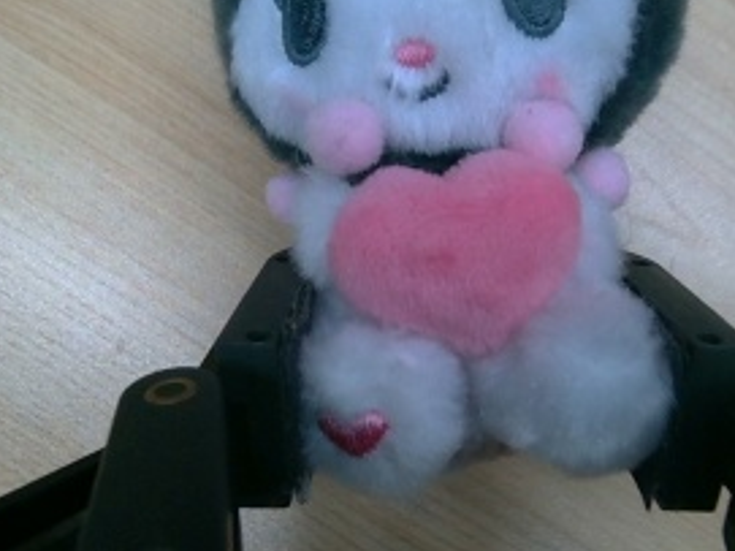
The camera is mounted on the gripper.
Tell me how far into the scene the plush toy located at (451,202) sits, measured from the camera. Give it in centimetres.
About 6.3 centimetres from the camera.
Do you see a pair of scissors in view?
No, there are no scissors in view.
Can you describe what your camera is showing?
A black gripper is around a fluffy white and dark plush character with a pink heart on its front, above a light wood-grain surface.
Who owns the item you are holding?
I can't tell from the photo who owns it.
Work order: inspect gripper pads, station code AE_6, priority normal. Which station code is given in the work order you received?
The station code is AE_6.
